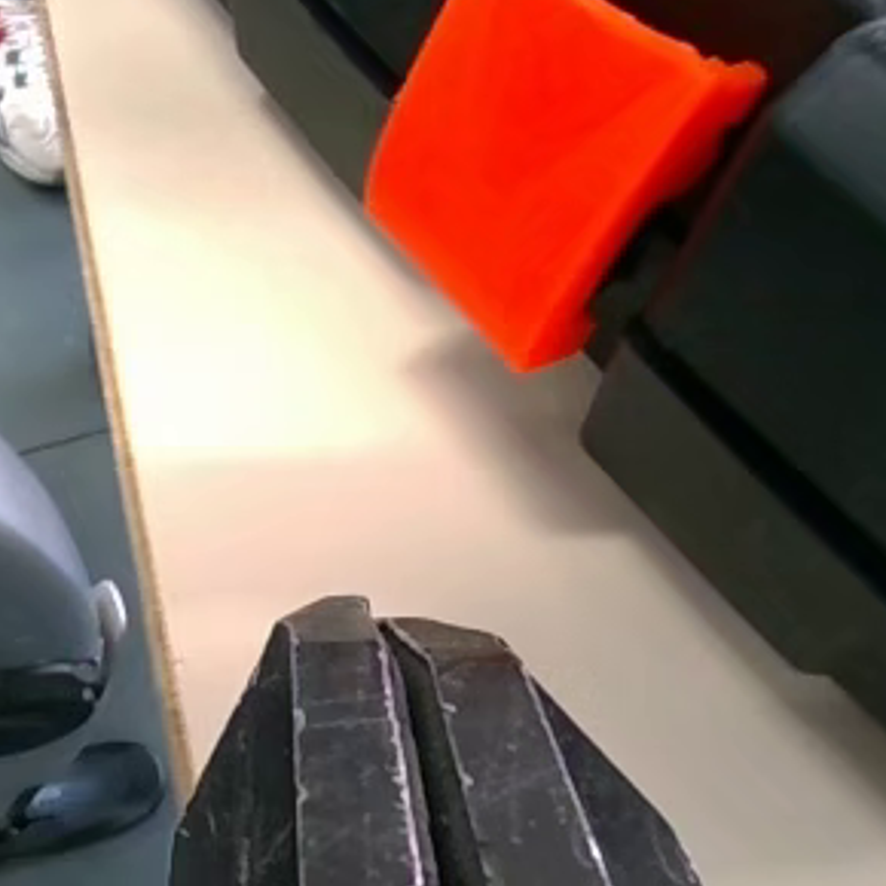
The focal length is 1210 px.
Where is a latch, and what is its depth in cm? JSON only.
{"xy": [554, 132], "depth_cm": 11.9}
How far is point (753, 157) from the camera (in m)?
0.106
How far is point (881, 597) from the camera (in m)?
0.122
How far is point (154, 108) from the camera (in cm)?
18.3
